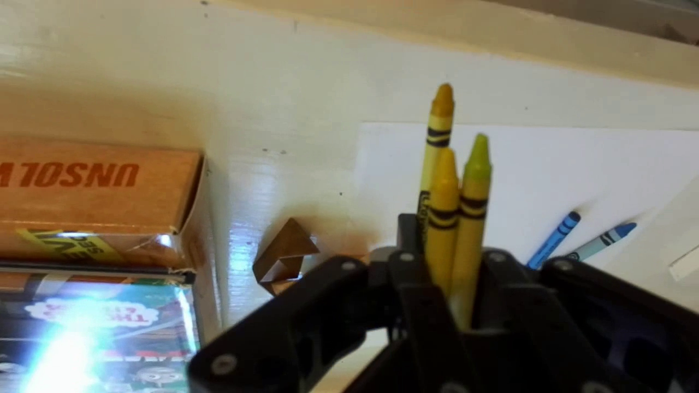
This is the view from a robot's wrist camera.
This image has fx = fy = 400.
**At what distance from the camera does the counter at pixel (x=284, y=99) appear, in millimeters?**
~186mm

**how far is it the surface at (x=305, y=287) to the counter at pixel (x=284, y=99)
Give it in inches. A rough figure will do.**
~4in

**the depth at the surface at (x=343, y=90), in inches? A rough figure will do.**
~7in

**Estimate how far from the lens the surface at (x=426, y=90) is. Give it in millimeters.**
~189mm

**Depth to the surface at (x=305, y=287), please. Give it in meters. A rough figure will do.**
~0.11m

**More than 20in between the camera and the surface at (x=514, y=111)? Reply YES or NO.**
NO

